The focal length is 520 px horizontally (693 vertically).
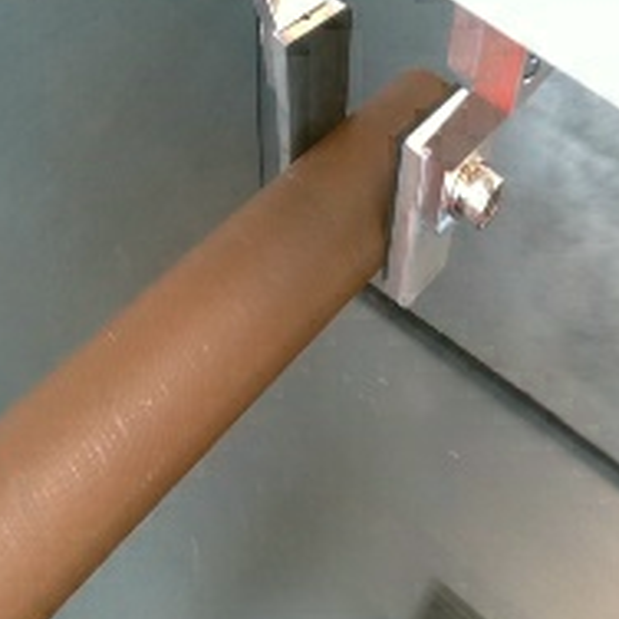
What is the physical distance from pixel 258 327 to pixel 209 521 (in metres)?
0.20

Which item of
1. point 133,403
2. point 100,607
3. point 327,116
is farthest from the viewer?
point 100,607

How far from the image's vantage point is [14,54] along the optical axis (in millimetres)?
291

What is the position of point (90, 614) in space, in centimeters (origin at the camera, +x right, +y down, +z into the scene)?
(-11.6, 12.1, 27.3)

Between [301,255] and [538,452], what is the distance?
25.0 cm

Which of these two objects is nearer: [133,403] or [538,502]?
[133,403]

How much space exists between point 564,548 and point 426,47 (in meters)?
0.25

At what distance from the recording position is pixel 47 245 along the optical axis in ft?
0.99

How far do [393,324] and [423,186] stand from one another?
0.808ft

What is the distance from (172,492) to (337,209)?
8.43 inches

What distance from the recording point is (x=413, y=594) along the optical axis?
279mm

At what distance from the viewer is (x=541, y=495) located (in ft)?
1.00

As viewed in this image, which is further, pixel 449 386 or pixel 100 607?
pixel 449 386

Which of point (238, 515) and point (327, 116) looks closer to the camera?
point (327, 116)

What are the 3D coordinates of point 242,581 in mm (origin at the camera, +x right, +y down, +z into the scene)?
(-37, 112, 281)

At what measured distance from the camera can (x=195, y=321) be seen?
0.12 metres

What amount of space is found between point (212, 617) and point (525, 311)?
23.0cm

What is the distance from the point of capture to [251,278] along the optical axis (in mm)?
125

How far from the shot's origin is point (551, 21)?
0.07 m

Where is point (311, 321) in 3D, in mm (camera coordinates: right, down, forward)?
(0, 2, 132)

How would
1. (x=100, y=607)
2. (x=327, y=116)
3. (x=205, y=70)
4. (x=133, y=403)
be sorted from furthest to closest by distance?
(x=205, y=70)
(x=100, y=607)
(x=327, y=116)
(x=133, y=403)

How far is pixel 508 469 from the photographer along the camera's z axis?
0.31 meters

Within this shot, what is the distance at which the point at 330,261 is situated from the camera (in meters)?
0.13
